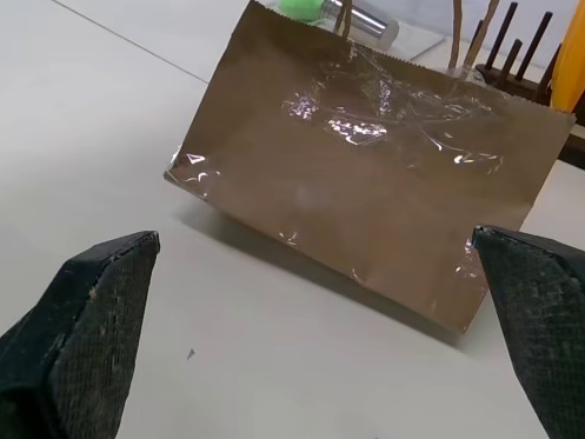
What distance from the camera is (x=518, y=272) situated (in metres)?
0.089

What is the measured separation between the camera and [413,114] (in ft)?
0.848

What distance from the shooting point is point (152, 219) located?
0.977 feet

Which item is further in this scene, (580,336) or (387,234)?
(387,234)

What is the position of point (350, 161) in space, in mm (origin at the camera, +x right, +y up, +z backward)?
(33, 33, -265)

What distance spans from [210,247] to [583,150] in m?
0.360

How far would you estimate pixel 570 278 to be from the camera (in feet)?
0.244

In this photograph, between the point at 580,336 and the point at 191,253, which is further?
the point at 191,253

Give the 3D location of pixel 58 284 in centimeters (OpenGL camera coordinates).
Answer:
(-3.7, -1.0, -7.1)

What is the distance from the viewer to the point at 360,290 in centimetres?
27.9

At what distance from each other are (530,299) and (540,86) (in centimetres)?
48.2

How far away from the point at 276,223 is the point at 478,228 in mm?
166

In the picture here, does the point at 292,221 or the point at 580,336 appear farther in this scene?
the point at 292,221

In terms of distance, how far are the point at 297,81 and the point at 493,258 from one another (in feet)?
0.656

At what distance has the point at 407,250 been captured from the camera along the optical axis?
0.256 m

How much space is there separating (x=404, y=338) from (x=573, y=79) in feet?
1.041

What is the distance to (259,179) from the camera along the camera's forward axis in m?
0.271

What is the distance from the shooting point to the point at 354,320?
0.859 feet

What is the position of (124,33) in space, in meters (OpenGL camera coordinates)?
(-0.193, 0.214, -0.515)

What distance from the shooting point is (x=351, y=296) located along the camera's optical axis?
27.5 centimetres

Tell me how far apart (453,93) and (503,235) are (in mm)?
177
